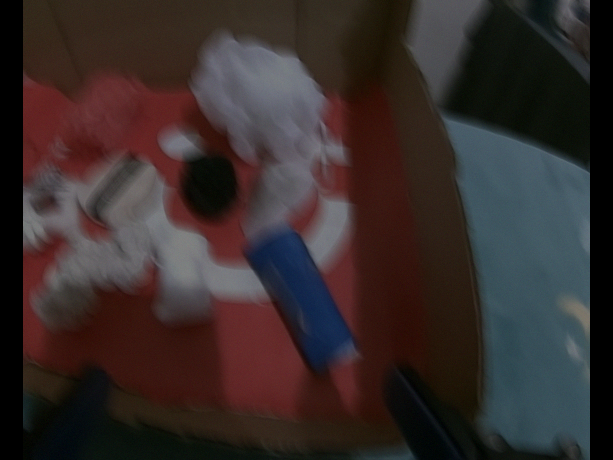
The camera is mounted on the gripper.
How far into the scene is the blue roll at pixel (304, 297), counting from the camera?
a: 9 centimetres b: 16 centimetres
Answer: b
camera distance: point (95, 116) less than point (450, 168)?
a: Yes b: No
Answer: b
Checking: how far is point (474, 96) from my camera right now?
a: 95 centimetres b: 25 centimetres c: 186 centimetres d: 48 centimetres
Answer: a
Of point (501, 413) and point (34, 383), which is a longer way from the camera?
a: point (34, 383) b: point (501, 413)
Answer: b
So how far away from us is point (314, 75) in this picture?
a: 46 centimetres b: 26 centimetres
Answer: b
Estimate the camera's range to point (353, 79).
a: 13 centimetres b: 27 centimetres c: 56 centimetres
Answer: b
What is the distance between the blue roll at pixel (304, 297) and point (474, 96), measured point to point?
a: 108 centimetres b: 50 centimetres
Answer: a
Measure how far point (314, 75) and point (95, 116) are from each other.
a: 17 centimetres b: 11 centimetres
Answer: a
